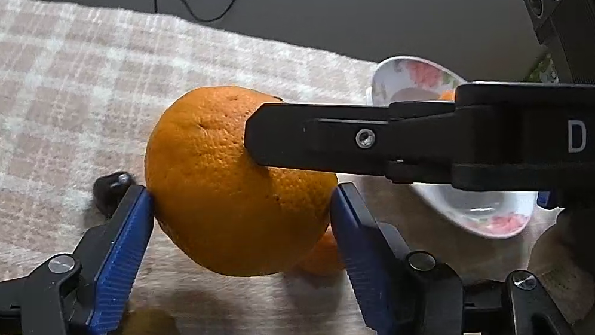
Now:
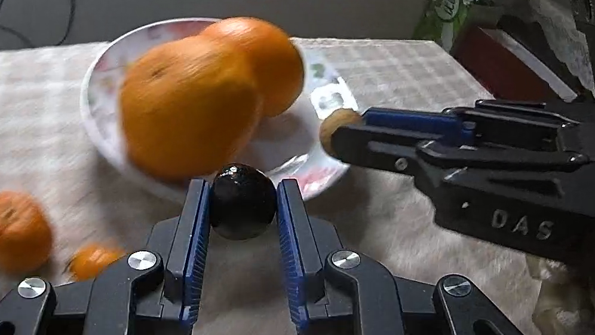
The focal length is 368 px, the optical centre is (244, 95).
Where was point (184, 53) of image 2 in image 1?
hidden
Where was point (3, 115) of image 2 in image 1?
hidden
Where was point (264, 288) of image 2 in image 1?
hidden
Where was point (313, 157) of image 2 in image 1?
[506, 203]
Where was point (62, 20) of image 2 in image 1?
out of view
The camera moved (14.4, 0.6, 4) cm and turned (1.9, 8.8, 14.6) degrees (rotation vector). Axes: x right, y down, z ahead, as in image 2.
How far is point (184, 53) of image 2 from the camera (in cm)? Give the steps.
Same point in image 1: hidden, so can't triangulate
Estimated depth ≈ 16.7 cm
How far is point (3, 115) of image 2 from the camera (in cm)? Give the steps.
Same point in image 1: hidden, so can't triangulate
Estimated depth ≈ 21.5 cm
